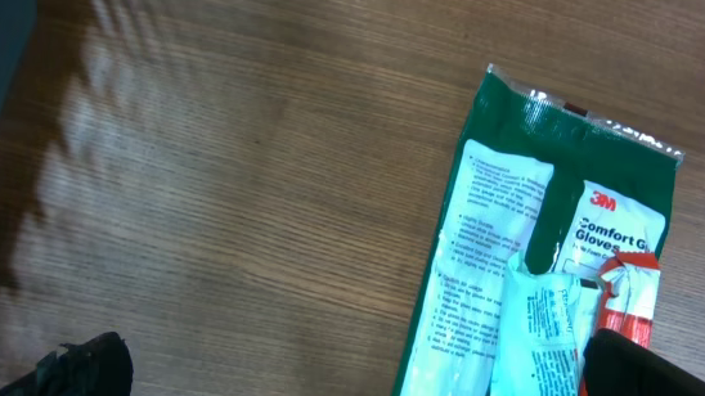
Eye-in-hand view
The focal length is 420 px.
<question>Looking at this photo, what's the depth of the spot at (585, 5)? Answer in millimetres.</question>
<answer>Roughly 273 millimetres.</answer>
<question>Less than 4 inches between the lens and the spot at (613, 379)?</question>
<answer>yes</answer>
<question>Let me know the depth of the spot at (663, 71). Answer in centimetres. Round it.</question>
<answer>27 centimetres, roughly.</answer>
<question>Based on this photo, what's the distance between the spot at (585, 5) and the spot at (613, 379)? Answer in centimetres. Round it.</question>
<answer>Roughly 28 centimetres in a straight line.</answer>
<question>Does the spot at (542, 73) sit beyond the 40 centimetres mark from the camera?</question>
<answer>no</answer>
